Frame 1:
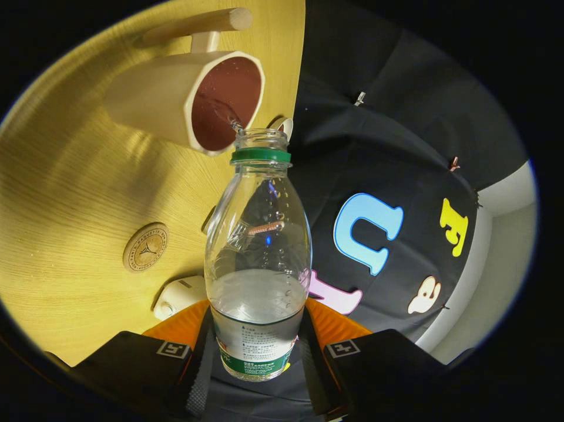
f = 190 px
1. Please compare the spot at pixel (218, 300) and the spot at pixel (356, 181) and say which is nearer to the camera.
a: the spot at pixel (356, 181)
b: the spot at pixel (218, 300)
b
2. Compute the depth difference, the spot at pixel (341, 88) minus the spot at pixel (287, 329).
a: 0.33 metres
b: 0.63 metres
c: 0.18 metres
b
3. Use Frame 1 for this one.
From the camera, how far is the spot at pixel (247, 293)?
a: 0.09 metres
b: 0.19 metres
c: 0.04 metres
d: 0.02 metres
a
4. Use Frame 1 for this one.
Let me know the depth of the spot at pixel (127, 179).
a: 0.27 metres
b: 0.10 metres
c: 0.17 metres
c
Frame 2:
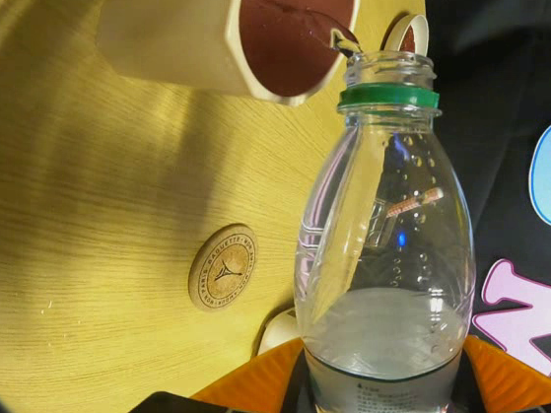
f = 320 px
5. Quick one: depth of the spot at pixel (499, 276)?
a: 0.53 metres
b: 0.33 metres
a
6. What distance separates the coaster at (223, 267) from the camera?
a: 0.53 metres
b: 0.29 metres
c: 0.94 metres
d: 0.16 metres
b
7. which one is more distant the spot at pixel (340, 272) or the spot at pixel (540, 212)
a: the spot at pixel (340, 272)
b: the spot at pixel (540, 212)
b
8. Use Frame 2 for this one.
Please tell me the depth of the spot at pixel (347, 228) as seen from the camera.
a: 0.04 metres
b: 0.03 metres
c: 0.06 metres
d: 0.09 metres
d
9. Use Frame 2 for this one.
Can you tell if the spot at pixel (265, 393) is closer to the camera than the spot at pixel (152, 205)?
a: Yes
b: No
a
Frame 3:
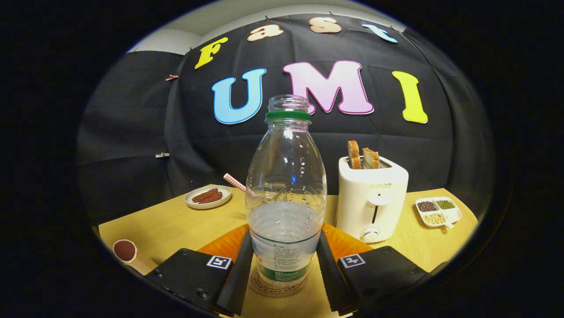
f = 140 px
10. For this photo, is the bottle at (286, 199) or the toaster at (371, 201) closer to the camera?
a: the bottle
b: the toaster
a
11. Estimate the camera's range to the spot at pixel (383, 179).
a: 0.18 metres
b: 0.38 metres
a
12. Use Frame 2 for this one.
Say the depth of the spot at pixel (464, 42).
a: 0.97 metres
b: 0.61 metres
b
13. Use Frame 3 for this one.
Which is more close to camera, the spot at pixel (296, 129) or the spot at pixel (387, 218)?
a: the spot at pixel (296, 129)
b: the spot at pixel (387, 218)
a
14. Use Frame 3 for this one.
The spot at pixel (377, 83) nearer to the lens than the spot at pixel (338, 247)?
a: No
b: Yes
a
